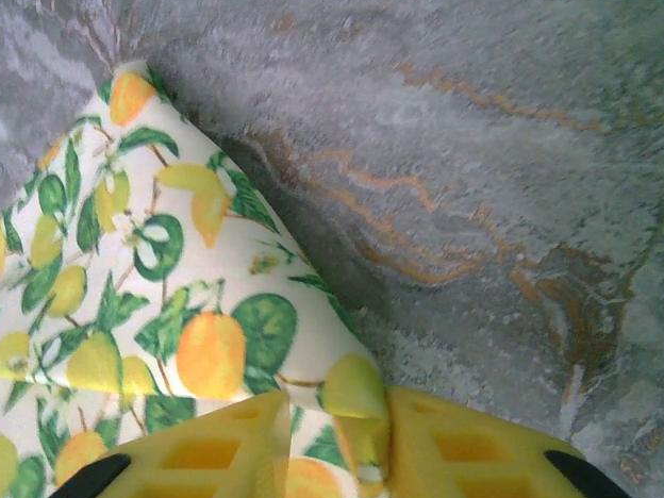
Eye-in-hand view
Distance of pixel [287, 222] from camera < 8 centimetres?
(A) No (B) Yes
A
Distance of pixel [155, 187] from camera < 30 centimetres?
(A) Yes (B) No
A
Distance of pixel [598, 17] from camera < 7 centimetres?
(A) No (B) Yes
A
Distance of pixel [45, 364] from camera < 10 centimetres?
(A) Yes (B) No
B
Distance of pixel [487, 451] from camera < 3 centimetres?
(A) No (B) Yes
A
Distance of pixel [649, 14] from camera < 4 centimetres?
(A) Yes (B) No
B
